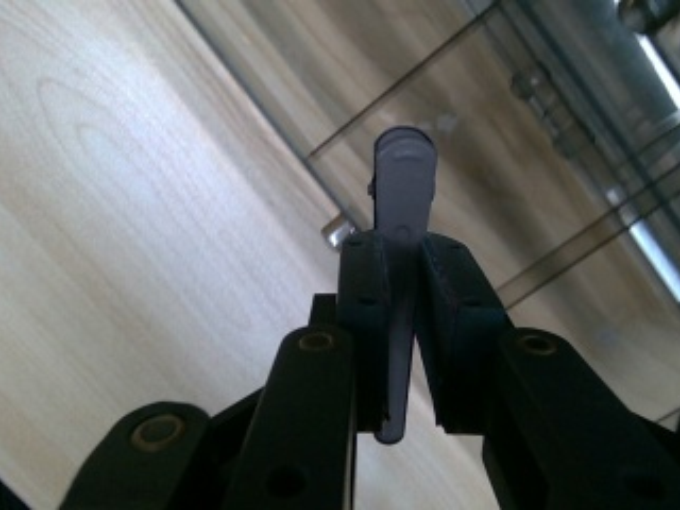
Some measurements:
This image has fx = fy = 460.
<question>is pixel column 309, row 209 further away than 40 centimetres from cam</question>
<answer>No.</answer>
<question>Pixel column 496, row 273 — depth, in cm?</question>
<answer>Roughly 18.3 centimetres from the viewpoint.</answer>
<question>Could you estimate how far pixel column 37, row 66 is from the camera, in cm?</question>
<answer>Close to 18.2 centimetres.</answer>
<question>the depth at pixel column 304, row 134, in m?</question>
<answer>Depth: 0.179 metres.</answer>
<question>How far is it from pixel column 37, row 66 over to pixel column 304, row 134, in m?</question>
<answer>They're about 0.106 metres apart.</answer>
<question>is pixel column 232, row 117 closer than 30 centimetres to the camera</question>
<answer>Yes.</answer>
